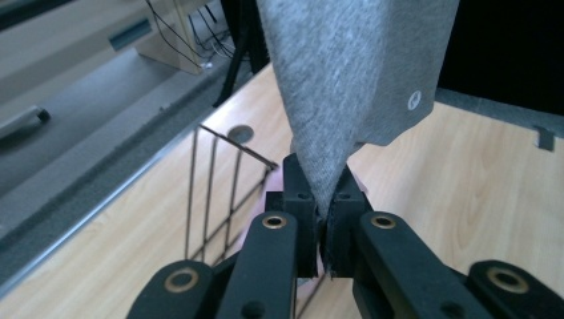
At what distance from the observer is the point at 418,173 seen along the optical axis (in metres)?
0.438

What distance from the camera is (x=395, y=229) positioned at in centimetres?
6.8

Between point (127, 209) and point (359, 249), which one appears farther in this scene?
point (127, 209)

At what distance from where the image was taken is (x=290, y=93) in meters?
0.073

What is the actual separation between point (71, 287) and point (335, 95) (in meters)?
0.450

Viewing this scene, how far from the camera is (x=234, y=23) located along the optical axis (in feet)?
5.042

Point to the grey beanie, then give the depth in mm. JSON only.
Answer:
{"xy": [346, 85], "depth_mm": 80}

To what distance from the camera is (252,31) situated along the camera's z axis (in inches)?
55.59

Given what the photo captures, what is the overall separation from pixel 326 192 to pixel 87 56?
1427 millimetres

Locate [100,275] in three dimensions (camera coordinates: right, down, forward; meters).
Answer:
(-0.239, 0.155, 0.378)

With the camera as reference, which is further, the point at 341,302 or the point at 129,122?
the point at 129,122

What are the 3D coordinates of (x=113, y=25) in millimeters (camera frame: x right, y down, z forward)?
(-710, -565, 1211)

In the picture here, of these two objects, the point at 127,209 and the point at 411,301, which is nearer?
the point at 411,301

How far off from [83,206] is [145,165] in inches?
11.22

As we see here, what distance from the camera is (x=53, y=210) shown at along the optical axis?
3.801 ft

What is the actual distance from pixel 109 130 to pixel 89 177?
0.922ft

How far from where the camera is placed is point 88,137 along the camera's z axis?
140.6 centimetres

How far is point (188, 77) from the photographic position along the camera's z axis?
5.469 feet

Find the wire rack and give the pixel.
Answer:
[212,193]
